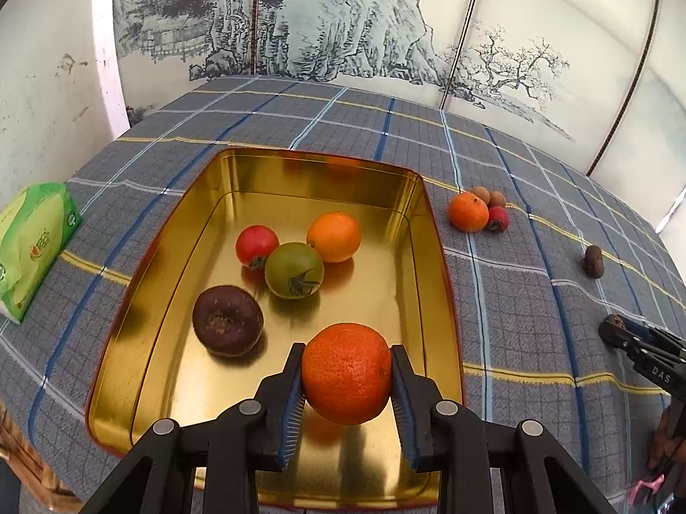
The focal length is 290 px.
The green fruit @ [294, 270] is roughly 1.5 inches across.
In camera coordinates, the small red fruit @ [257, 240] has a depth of 7.4 inches.
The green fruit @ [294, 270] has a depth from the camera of 6.9 inches.
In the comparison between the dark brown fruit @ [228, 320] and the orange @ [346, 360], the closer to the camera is the orange.
